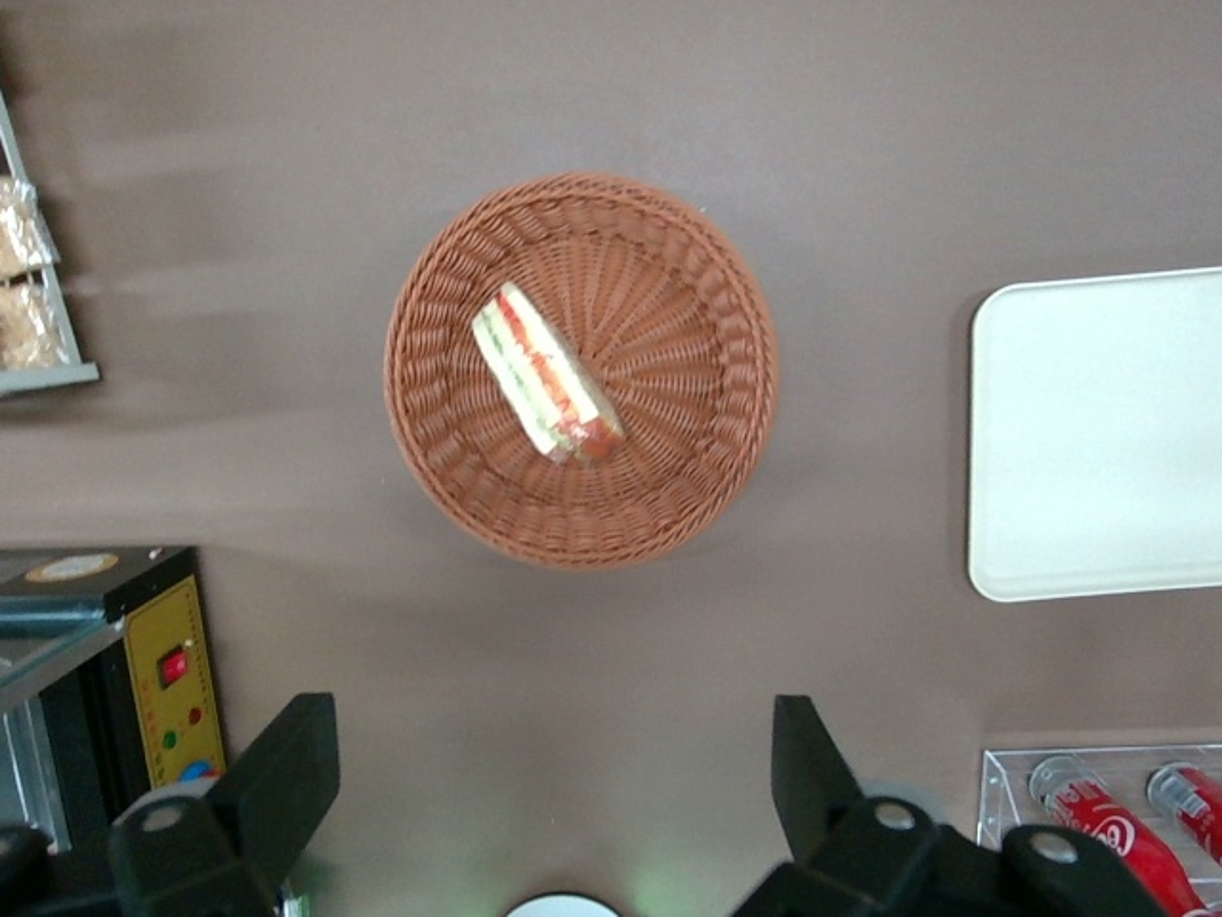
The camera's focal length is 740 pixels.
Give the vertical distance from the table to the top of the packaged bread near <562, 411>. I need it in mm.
128 mm
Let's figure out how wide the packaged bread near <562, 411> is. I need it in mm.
55 mm
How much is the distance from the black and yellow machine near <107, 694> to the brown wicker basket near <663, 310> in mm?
498 mm
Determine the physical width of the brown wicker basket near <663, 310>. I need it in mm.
289 mm
